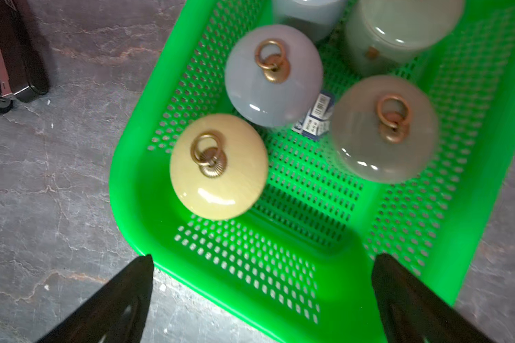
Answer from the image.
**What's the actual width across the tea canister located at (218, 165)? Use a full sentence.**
The true width of the tea canister located at (218, 165) is 78 mm.

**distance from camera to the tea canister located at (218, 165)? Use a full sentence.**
In this image, the depth of the tea canister located at (218, 165) is roughly 173 mm.

